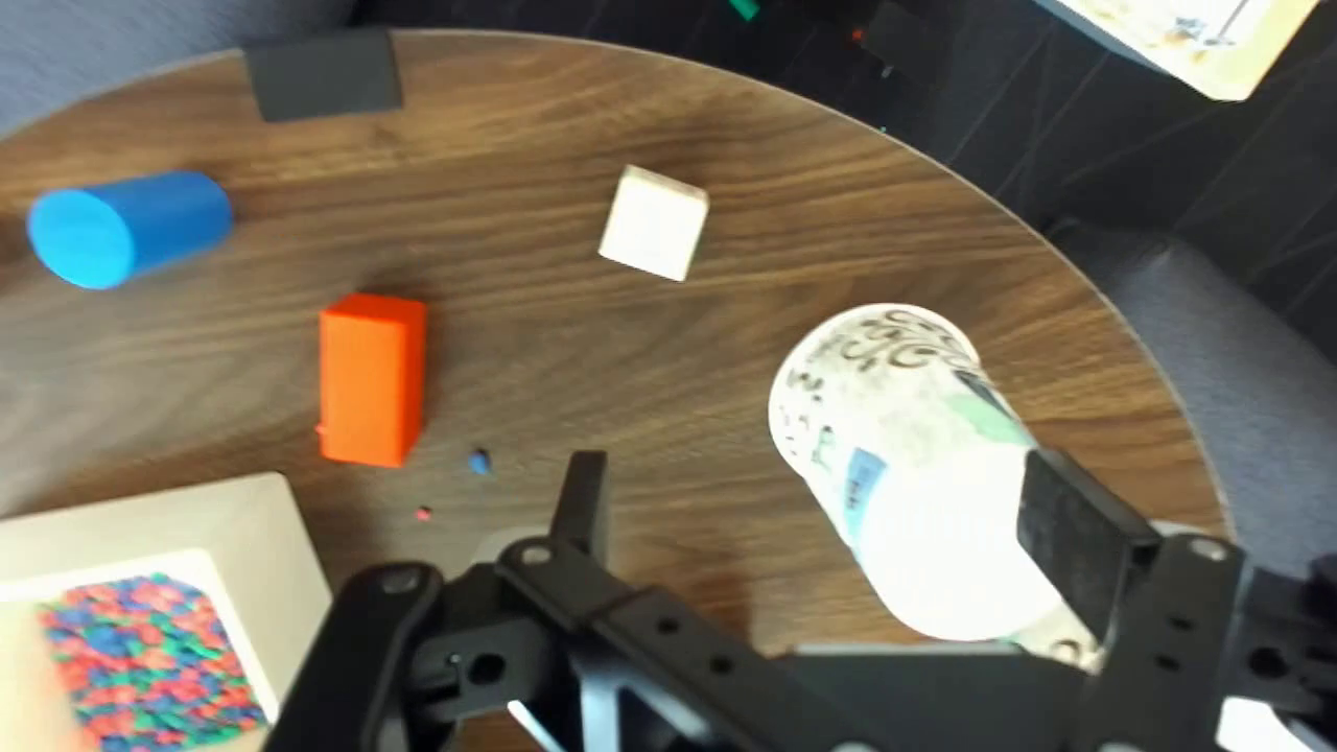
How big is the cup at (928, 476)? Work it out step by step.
Actual span: about 13.4 cm
Edges: (825, 321), (1028, 626)
Apparent span = sqrt((1028 - 825)^2 + (626 - 321)^2) = 366 px
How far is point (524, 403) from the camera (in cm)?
32.1
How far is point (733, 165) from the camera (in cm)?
28.8
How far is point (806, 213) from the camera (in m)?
0.295
